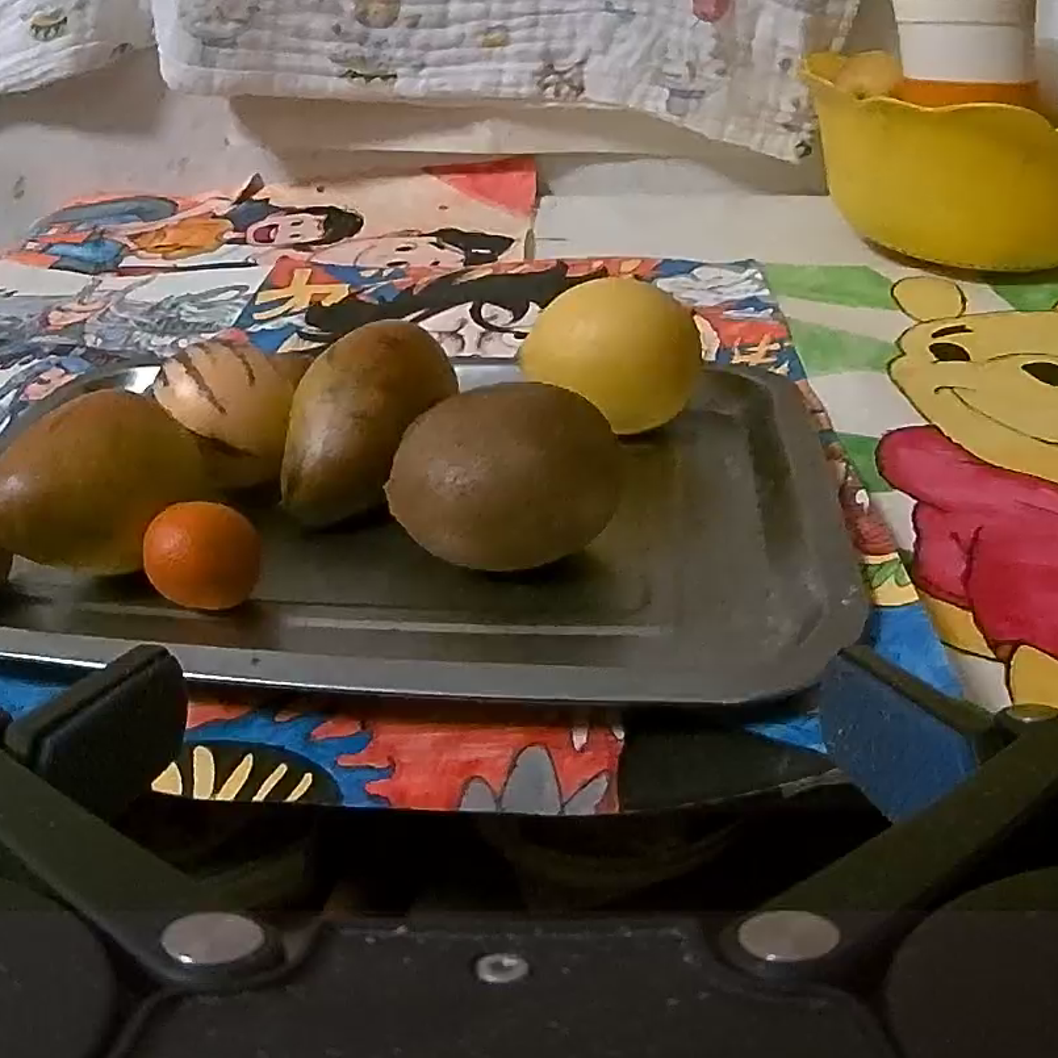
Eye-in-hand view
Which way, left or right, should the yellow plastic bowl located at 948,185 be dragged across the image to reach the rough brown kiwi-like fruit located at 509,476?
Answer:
left
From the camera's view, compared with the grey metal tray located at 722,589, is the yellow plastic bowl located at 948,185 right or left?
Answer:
right
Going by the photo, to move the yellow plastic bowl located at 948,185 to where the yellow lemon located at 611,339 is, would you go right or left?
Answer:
left
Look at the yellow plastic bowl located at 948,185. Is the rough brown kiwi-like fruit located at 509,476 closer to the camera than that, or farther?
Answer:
closer
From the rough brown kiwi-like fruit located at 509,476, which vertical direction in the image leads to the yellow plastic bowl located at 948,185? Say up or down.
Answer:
up
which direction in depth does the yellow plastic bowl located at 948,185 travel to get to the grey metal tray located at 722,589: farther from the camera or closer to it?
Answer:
closer
